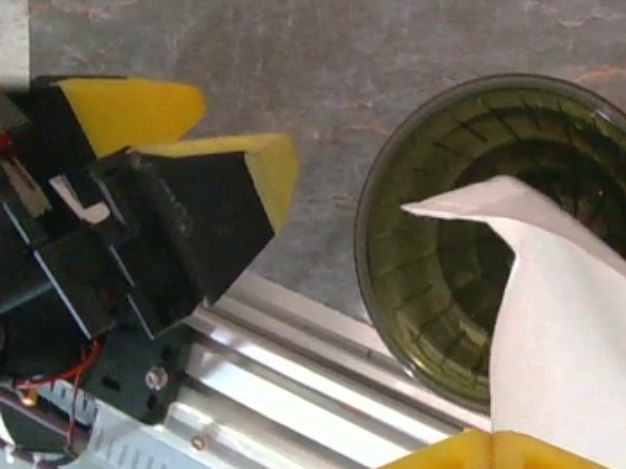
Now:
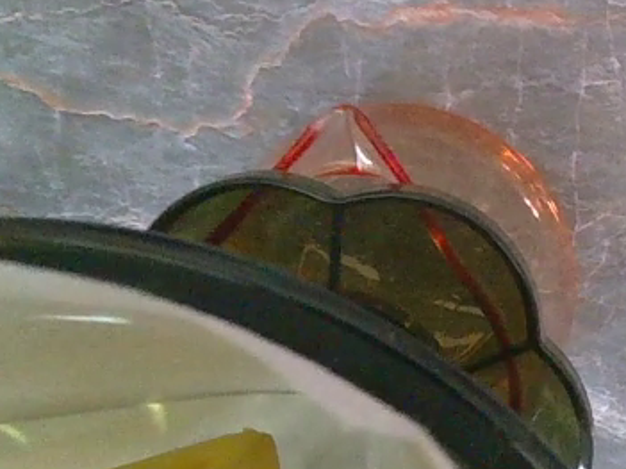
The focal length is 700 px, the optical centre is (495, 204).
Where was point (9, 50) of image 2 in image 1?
[378, 114]
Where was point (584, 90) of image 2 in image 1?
out of view
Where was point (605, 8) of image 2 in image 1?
out of view
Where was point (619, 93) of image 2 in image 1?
out of view
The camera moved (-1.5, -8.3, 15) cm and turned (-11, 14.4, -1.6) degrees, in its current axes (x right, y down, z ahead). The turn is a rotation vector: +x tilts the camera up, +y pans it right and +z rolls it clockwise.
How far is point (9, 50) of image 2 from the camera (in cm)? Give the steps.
Match in image 1: (378, 114)
Lens distortion: too large to triangulate
Depth ≈ 21.2 cm
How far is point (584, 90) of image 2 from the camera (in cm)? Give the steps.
Match in image 1: out of view, so can't triangulate
Depth ≈ 20.5 cm
